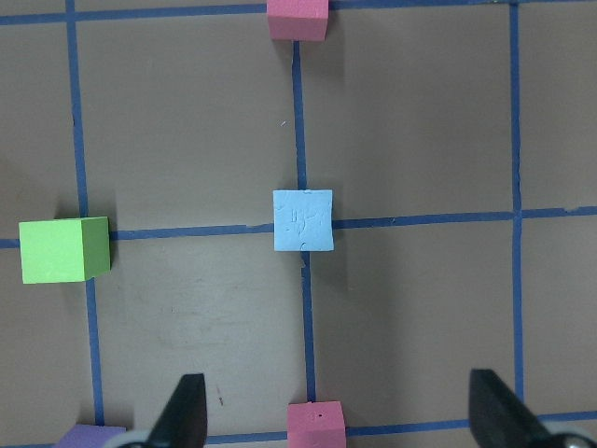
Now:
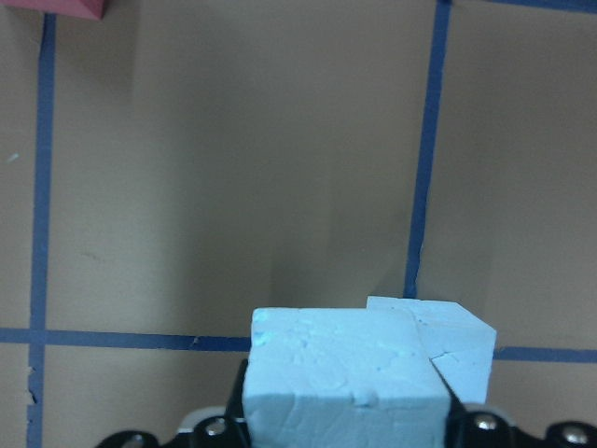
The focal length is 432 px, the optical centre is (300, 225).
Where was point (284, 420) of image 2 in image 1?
moved
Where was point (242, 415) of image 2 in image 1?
on the gripper
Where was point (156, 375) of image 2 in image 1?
[371, 240]
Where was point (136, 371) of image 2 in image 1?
[360, 239]
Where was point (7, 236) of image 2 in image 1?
[282, 168]
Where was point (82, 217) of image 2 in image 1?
[323, 152]
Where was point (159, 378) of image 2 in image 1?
[373, 241]
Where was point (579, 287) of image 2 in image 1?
out of view
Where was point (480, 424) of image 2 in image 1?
on the gripper
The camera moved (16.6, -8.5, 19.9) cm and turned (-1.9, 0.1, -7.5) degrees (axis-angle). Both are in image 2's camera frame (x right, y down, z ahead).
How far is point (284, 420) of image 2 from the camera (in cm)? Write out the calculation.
Match in image 1: it moved, so can't triangulate
Depth ≈ 11.2 cm
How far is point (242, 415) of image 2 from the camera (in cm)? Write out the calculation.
Match in image 1: it moves with the camera, so can't triangulate
Depth ≈ 11.3 cm
